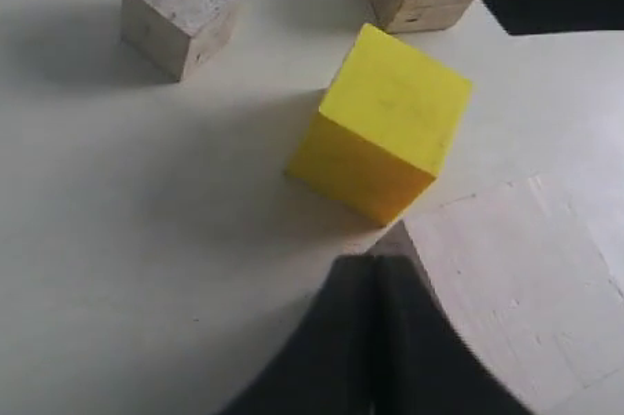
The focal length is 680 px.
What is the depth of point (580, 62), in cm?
45.3
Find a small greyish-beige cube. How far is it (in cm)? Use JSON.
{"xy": [177, 7], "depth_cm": 31.1}
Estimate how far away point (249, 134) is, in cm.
33.7
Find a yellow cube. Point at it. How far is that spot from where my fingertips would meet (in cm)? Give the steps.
Where the fingertips would meet: at (382, 305), depth ≈ 12.0 cm
Yellow cube: at (377, 142), depth ≈ 28.4 cm
Ahead = object depth − fingertip depth = 28.4 − 12.0 = 16.4 cm
Right of the fingertips ≈ 0.0 cm
Down from the fingertips ≈ -2.4 cm
Straight-line distance = √(ahead² + right² + down²) = √(16.4² + 0.0² + (-2.4)²) = 16.6 cm
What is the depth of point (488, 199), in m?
0.271
